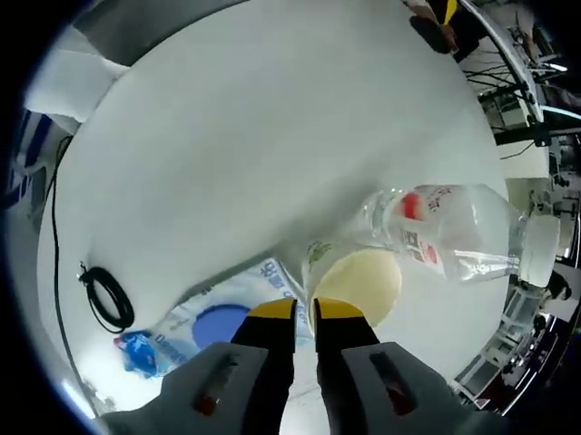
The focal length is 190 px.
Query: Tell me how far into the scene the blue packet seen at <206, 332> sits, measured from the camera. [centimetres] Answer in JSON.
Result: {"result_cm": 16}
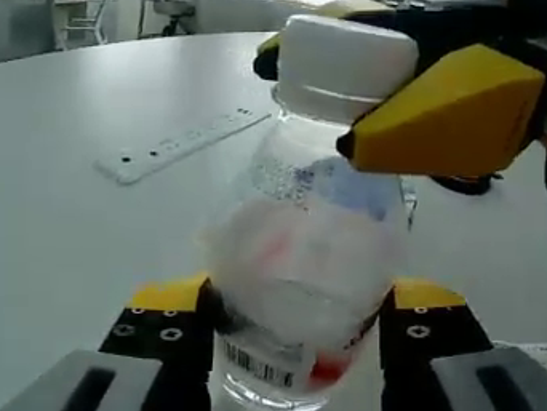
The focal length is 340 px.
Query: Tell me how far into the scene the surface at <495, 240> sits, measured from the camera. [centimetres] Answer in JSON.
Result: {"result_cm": 31}
